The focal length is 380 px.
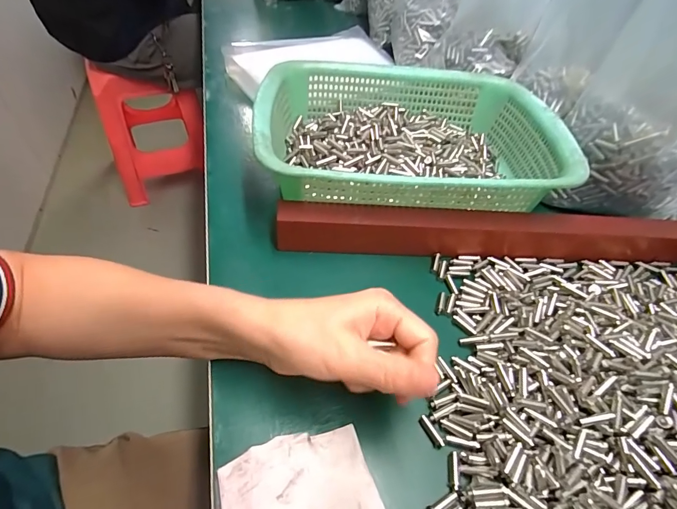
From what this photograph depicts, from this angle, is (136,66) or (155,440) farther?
(136,66)

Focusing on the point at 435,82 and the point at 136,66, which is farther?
the point at 136,66

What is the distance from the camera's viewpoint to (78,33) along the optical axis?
102.4 centimetres

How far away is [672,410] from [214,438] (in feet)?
0.96

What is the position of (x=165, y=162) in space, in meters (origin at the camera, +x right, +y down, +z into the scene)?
(-0.618, -0.328, 1.351)

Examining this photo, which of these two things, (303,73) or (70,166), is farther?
(70,166)

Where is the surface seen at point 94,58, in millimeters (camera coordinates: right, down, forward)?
(-698, -559, 1082)

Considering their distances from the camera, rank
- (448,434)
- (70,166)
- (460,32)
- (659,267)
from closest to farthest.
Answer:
(448,434)
(659,267)
(460,32)
(70,166)

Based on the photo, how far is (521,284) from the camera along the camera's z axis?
33.4cm

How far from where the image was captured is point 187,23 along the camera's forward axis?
3.461ft

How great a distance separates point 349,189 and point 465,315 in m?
0.14

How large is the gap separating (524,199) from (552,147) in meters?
0.07

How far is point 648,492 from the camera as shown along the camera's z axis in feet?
0.72

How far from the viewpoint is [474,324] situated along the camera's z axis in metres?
0.30

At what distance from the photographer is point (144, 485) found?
14.37 inches

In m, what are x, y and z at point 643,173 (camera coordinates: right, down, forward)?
(0.279, -0.074, 0.347)

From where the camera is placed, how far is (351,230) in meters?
0.32

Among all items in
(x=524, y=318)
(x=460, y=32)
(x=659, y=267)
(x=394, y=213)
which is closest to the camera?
(x=524, y=318)

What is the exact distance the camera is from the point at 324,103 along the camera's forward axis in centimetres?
46.4

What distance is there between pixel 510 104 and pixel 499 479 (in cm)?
38.8

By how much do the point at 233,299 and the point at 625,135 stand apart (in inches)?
14.83

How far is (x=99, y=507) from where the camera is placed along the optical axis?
341 millimetres

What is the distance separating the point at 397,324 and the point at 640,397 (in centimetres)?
17.9
